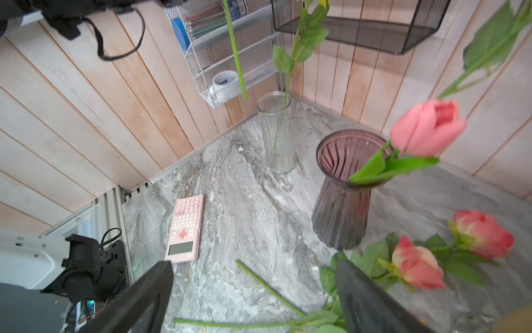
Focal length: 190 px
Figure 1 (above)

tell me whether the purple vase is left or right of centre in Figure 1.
Right

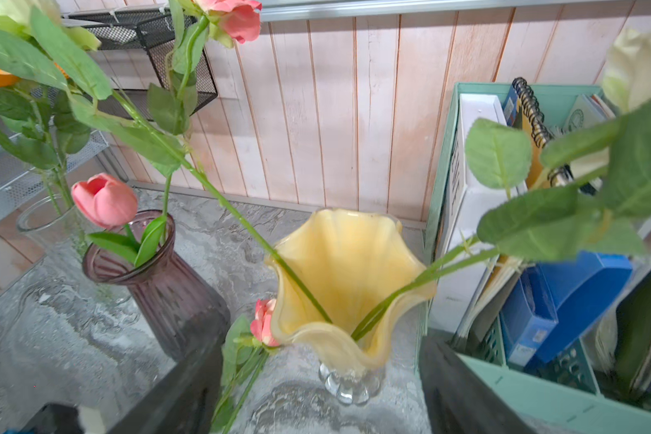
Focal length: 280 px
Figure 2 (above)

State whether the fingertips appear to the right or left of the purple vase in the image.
Right

